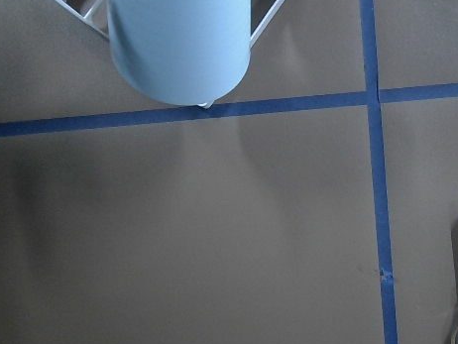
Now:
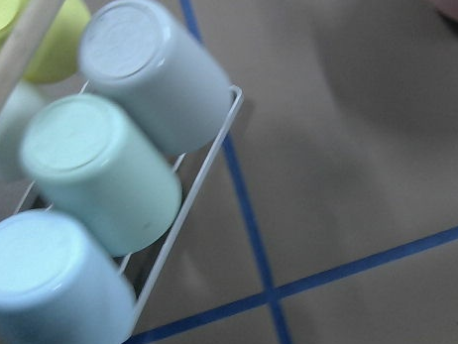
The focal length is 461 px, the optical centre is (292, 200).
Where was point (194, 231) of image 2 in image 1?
[303, 5]
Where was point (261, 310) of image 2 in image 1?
[358, 110]
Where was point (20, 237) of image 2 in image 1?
out of view
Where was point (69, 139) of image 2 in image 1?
out of view
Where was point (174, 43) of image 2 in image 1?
out of view
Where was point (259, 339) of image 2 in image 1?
[350, 139]
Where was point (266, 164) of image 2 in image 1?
out of view
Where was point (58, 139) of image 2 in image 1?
out of view
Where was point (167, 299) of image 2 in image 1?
[259, 74]
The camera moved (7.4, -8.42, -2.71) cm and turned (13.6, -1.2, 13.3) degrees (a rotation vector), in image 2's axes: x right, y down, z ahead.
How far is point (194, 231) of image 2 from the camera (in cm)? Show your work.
In image 1: (303, 5)
Lens distortion: small
With the camera's turn undone = (303, 5) rotated by (-13.6, 1.2, -13.3) degrees = (282, 125)
Disparity in y = 125 - 231 = -106 px
Pixels from centre = 125 - 200 = -75 px
Depth = (focal length · move down - pixels from centre · move ahead) / disparity = (461 · (-8.42) - (-75) · (-2.71)) / (-106) = (-3881.62 - 203.25) / (-106) = -4084.87 / (-106) = 38.5 cm
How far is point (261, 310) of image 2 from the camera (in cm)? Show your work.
In image 1: (358, 110)
Lens distortion: small
With the camera's turn undone = (358, 110) rotated by (-13.6, 1.2, -13.3) degrees = (357, 206)
Disparity in y = 206 - 310 = -104 px
Pixels from centre = 206 - 200 = 6 px
Depth = (focal length · move down - pixels from centre · move ahead) / disparity = (461 · (-8.42) - 6 · (-2.71)) / (-104) = (-3881.62 - (-16.26)) / (-104) = -3865.36 / (-104) = 37.2 cm
